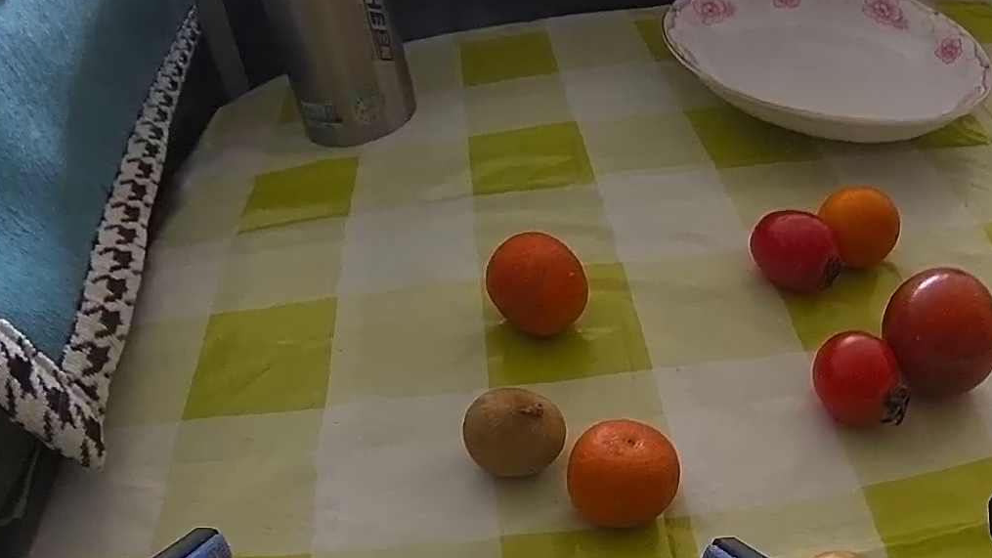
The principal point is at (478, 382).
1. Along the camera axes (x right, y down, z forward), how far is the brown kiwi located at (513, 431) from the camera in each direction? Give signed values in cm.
(1.3, 1.6, 20.7)
